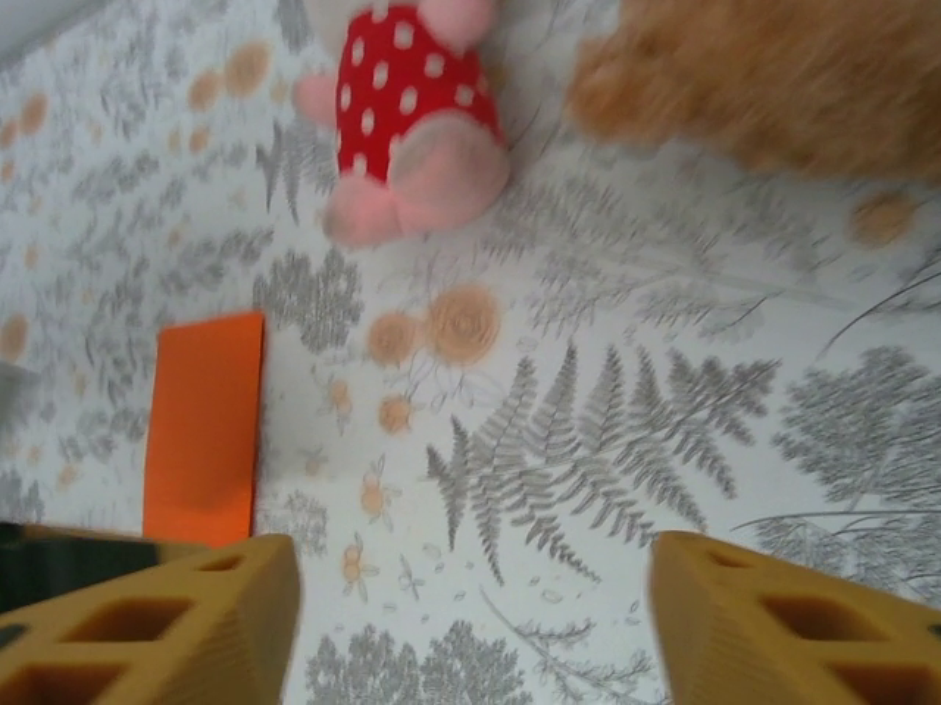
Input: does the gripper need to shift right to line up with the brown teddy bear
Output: Yes.
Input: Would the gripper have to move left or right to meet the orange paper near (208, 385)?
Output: Going by the photo, left.
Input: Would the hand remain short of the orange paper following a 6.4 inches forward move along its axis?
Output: Yes.
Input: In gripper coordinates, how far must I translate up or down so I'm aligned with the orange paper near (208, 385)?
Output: The gripper should go 4.1 inches down.
